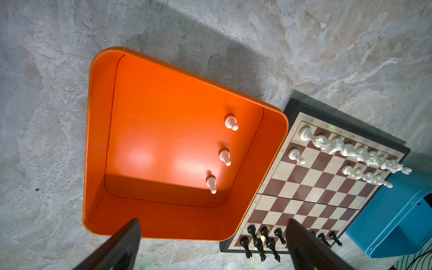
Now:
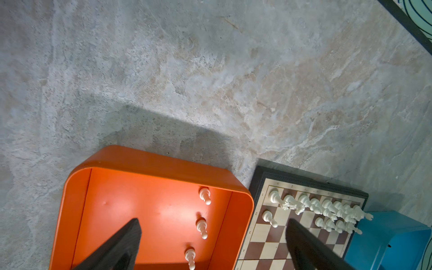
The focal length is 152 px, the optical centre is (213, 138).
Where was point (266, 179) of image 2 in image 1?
[300, 114]
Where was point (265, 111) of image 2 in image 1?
[312, 26]
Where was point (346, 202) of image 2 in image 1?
[383, 154]
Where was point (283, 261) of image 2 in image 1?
[301, 203]
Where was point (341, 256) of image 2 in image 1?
[359, 209]
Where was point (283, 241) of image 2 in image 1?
[305, 184]
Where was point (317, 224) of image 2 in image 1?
[344, 172]
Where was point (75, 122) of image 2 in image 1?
[94, 17]
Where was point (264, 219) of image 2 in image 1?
[290, 157]
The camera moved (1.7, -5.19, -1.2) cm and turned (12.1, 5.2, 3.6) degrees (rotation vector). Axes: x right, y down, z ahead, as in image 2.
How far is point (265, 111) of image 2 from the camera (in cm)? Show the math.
Same point in image 1: (312, 26)
Lens distortion: small, but non-square pixels can throw off triangulation
Depth by eye ≈ 22.7 cm
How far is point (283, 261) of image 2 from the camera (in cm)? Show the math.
Same point in image 1: (301, 203)
Lens distortion: small, but non-square pixels can throw off triangulation
Depth by eye ≈ 27.9 cm
